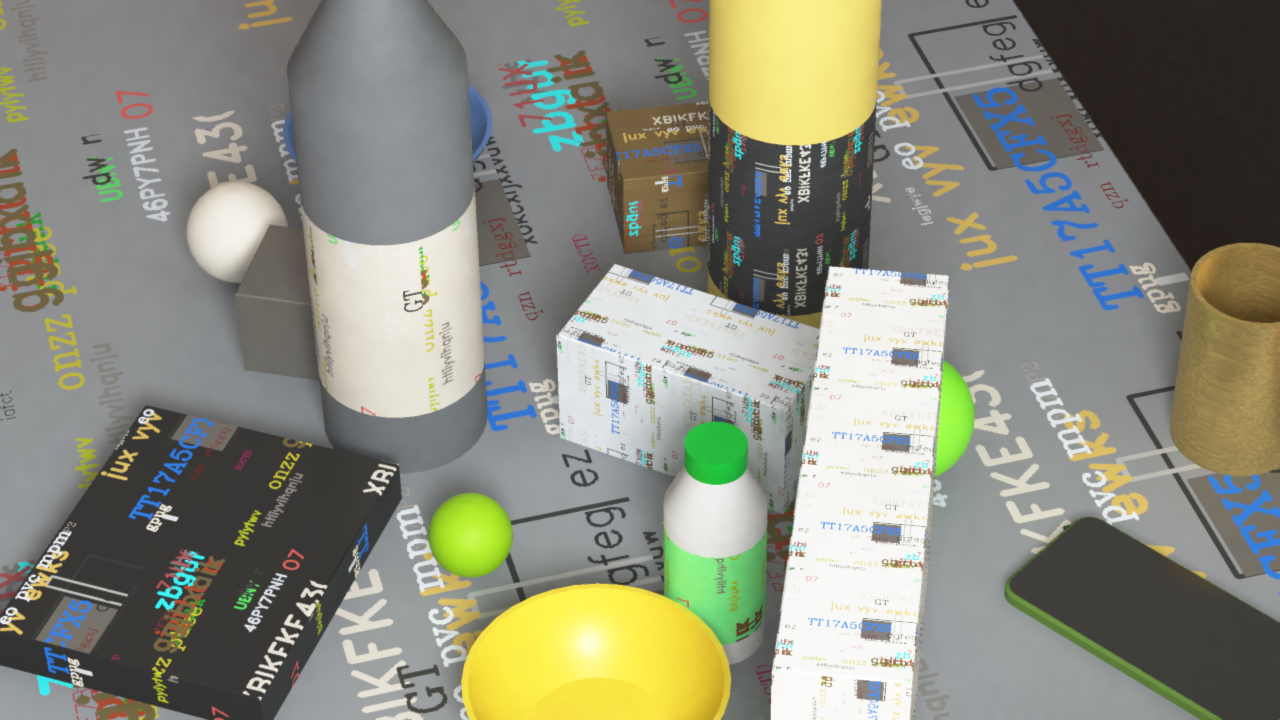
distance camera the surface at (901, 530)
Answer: 1.31 m, roughly.
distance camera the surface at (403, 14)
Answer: 1.45 m, roughly.
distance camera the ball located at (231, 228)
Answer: 1.69 m, roughly.
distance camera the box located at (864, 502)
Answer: 1.32 m, roughly.
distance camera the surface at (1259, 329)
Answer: 1.54 m, roughly.
